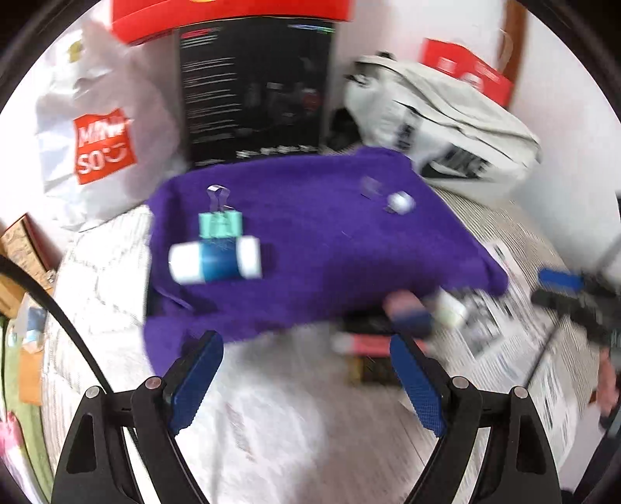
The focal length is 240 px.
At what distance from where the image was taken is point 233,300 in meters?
0.196

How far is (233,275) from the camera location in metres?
0.189

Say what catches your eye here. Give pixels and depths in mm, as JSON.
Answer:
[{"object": "purple towel", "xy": [318, 240], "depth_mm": 244}]

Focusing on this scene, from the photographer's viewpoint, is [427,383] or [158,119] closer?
[427,383]

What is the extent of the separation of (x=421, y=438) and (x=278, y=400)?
11.8 centimetres

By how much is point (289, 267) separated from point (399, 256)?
11.7 centimetres

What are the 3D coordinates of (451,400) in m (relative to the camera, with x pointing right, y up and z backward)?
(0.050, -0.045, -0.062)

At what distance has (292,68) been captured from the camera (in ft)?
0.769

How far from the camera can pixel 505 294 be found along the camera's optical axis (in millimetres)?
227

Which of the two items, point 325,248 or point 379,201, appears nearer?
point 325,248

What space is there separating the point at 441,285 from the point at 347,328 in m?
0.103

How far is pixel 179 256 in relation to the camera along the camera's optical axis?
17.7cm

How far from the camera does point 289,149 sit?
34.2 centimetres

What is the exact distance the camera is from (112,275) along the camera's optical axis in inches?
7.98

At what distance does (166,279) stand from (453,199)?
0.427 m

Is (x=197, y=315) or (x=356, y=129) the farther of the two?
(x=356, y=129)

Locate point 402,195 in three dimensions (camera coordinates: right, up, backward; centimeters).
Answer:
(12.1, 9.3, -27.4)

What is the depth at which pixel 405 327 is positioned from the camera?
0.568ft
